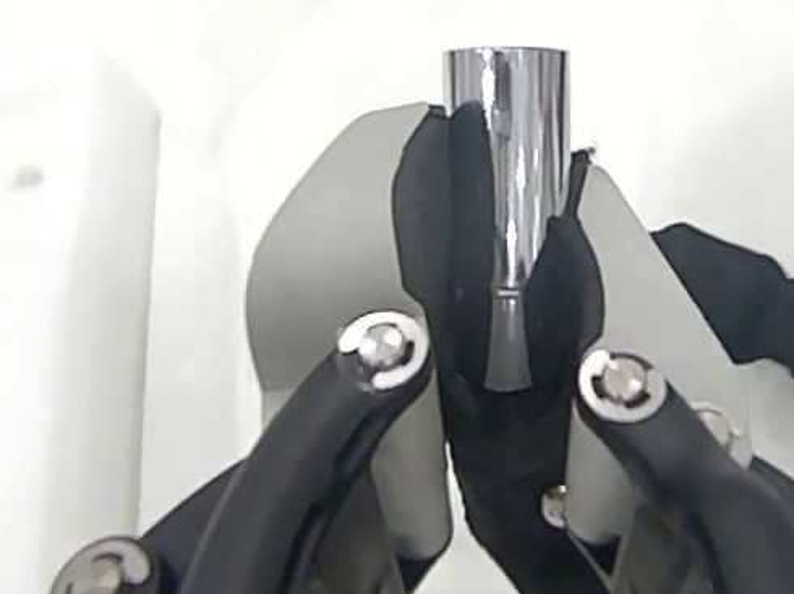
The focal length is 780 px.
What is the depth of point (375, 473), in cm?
8.4
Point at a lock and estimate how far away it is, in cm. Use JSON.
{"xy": [509, 196], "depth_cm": 11.2}
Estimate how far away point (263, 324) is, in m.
0.093
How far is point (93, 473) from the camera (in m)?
0.237
